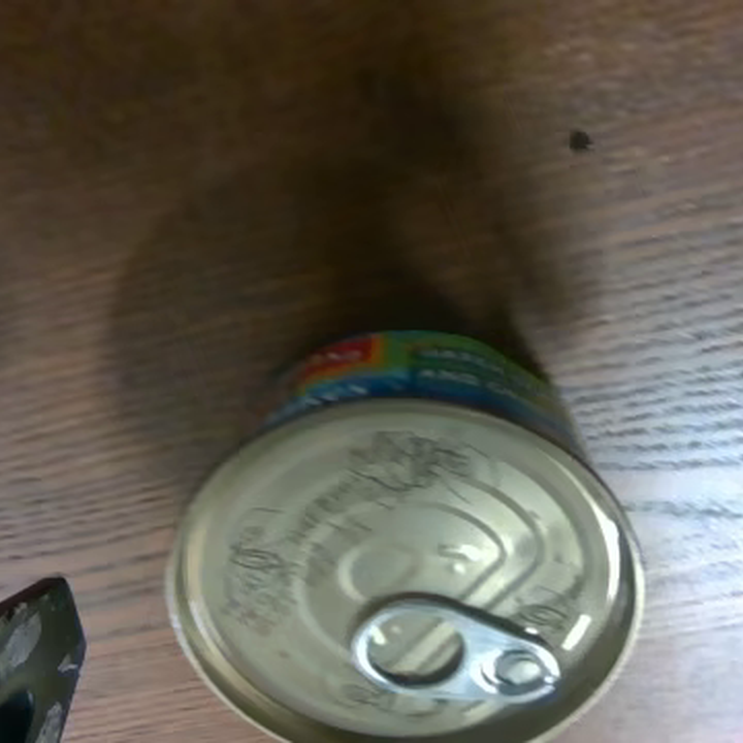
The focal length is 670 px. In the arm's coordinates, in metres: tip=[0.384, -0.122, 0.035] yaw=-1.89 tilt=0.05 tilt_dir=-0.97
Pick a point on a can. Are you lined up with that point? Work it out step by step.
Can: pixel (407, 576)
Where the gripper would land: (428, 560)
Offset right in the picture: about -0.003 m
Offset up in the picture: about -0.003 m
Picture right, in the arm's axes = (cos(yaw), sin(yaw)) = (cos(-1.89), sin(-1.89)) = (-0.314, -0.949)
Picture up, in the arm's axes = (-sin(yaw), cos(yaw)) = (0.949, -0.314)
Move = offset right * picture right + offset up * picture up = -0.003 * (-0.314, -0.949) + (-0.003) * (0.949, -0.314) = (-0.002, 0.004) m
Goal = tip + move = (0.384, -0.122) + (-0.002, 0.004) = (0.382, -0.118) m
Length of the move = sqrt((-0.002)^2 + 0.004^2) = 0.004 m
Lined up (within 0.02 m)? 0.004 < 0.02, so yes
